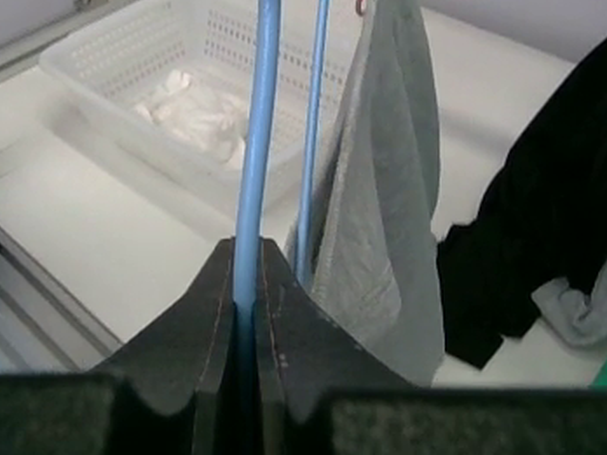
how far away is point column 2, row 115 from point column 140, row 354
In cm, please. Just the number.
86.2
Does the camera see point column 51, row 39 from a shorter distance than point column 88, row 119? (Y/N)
N
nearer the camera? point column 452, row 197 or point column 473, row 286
point column 473, row 286
